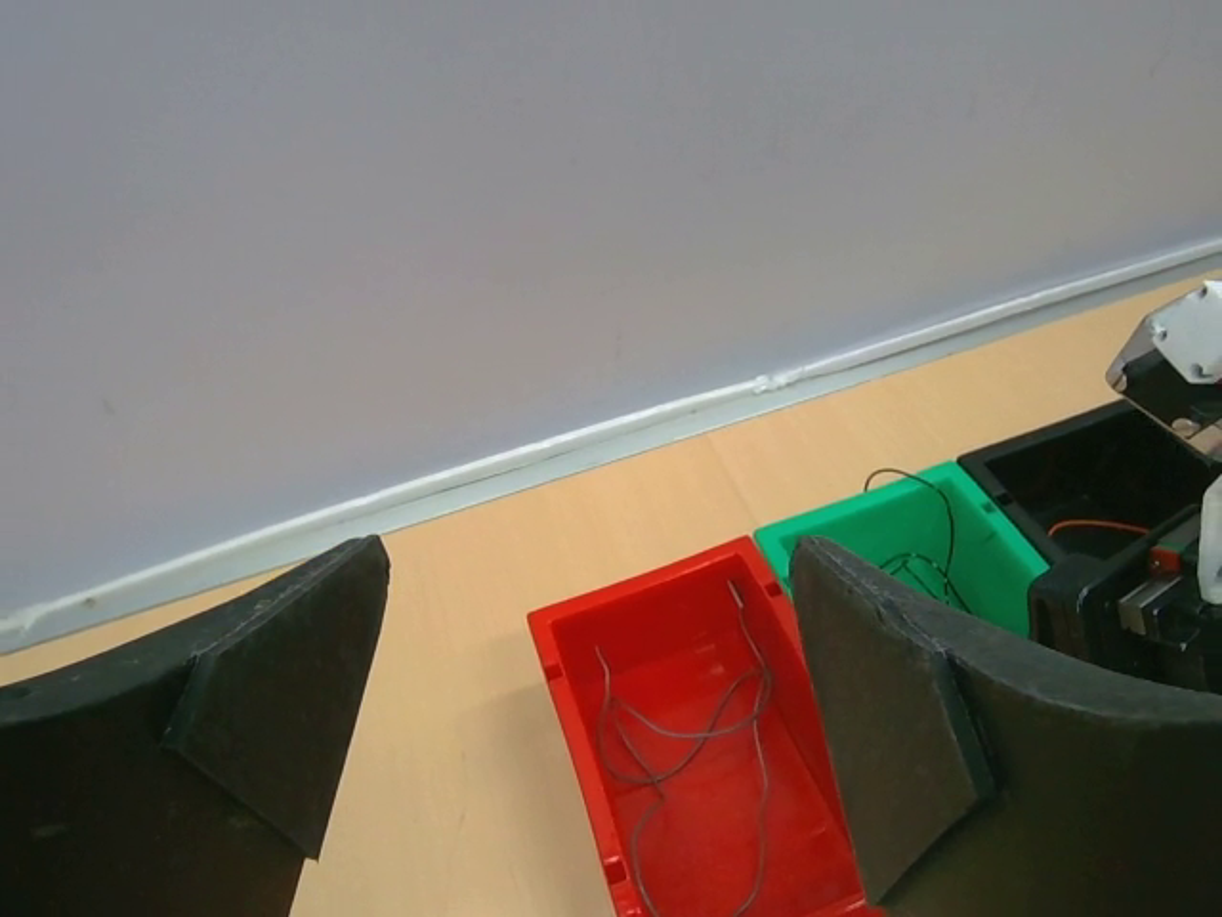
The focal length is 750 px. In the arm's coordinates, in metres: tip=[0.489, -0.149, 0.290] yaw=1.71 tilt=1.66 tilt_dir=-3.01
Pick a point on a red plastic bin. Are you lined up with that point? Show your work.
Red plastic bin: pixel (663, 629)
Spot straight below the gripper: (664, 909)
Offset right in the image ~ 0.007 m
Offset up in the image ~ 0.122 m
Image right, in the arm's axes = (cos(yaw), sin(yaw)) = (cos(1.71), sin(1.71)) = (-0.139, 0.990)
Image up, in the arm's axes = (-sin(yaw), cos(yaw)) = (-0.990, -0.139)
Move = offset right * image right + offset up * image up = 0.007 * (-0.139, 0.990) + 0.122 * (-0.990, -0.139) = (-0.122, -0.010) m
Target = tip + move = (0.489, -0.149) + (-0.122, -0.010) = (0.367, -0.159) m
Distance to move = sqrt((-0.122)**2 + (-0.010)**2) = 0.122 m
Lined up (within 0.02 m)? 0.122 >= 0.02, so no
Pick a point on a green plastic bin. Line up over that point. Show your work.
Green plastic bin: pixel (892, 520)
Spot straight below the gripper: (664, 909)
Offset right in the image ~ 0.133 m
Offset up in the image ~ 0.166 m
Image right, in the arm's axes = (cos(yaw), sin(yaw)) = (cos(1.71), sin(1.71)) = (-0.139, 0.990)
Image up, in the arm's axes = (-sin(yaw), cos(yaw)) = (-0.990, -0.139)
Move = offset right * image right + offset up * image up = 0.133 * (-0.139, 0.990) + 0.166 * (-0.990, -0.139) = (-0.183, 0.109) m
Target = tip + move = (0.489, -0.149) + (-0.183, 0.109) = (0.306, -0.040) m
Distance to move = sqrt((-0.183)**2 + 0.109**2) = 0.213 m
Lined up already (within 0.02 m)? 0.213 >= 0.02, so no
